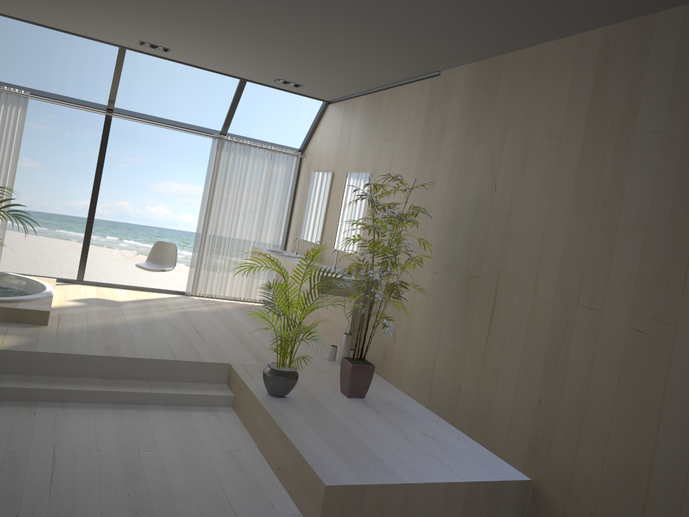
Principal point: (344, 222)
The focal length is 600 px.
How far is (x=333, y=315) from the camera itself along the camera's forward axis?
6114mm

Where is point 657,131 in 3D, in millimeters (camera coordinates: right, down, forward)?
(1659, -482, 3154)

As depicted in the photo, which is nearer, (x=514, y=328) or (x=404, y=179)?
(x=514, y=328)

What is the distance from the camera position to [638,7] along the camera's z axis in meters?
3.26

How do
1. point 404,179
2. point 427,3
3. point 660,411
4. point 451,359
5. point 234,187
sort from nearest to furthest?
point 660,411
point 427,3
point 451,359
point 404,179
point 234,187

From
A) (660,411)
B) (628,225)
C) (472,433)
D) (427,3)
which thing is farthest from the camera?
(472,433)

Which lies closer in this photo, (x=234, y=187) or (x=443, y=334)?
(x=443, y=334)

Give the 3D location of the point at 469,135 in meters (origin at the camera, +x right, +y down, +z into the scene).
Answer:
(0.99, -0.68, 4.68)

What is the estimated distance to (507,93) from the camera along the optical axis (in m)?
4.34

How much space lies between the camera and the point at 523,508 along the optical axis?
11.6 ft

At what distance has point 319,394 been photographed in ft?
14.7

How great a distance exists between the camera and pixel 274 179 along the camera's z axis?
25.9 feet

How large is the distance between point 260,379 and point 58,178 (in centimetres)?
1378

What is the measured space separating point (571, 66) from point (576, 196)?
34.0 inches

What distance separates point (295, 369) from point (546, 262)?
1.89m

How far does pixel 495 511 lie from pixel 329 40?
3632 millimetres

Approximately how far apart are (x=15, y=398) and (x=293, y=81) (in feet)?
13.9

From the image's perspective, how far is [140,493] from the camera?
310cm

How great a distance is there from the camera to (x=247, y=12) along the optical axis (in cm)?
456

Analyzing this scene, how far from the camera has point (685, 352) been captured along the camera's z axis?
2823 millimetres

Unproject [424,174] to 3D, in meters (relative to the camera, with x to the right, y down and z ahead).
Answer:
(0.70, -0.42, 5.21)

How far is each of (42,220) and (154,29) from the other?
40.7ft
